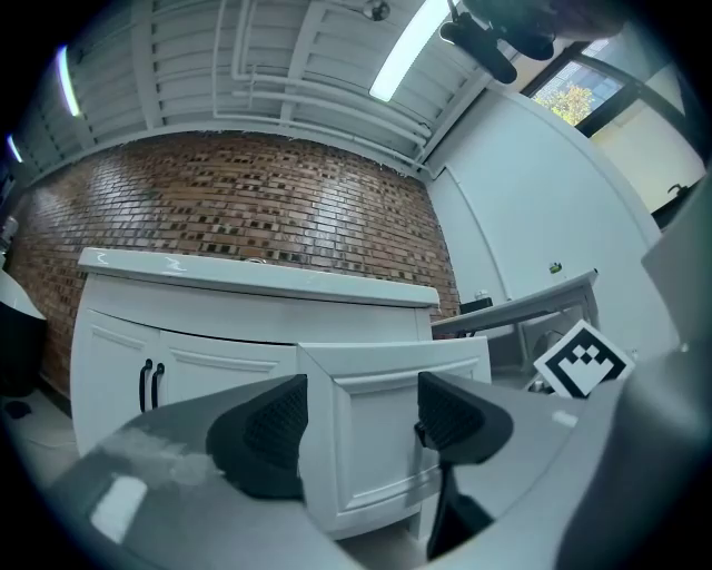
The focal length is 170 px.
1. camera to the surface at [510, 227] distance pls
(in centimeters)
86.2 centimeters.
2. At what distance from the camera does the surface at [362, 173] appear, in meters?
1.318 meters.
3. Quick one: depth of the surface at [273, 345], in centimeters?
28.5 centimeters.
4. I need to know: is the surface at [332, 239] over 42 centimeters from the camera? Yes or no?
Yes.
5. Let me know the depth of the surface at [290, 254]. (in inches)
33.4 inches.
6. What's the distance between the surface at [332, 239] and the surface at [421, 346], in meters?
0.884 meters.
